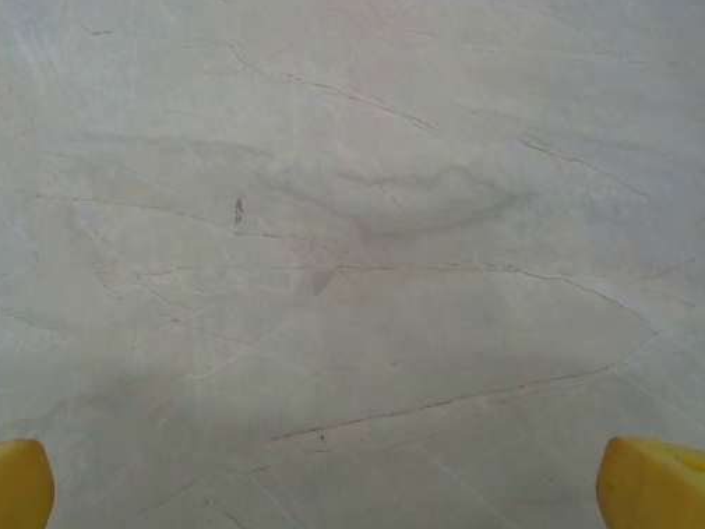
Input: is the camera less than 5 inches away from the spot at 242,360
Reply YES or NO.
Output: NO
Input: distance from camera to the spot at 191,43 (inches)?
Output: 9.9 inches
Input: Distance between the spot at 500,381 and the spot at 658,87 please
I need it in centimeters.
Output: 17.0 centimeters
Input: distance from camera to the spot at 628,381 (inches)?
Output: 6.2 inches
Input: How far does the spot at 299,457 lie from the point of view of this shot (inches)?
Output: 5.5 inches
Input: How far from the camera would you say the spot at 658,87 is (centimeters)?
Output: 24.7 centimeters
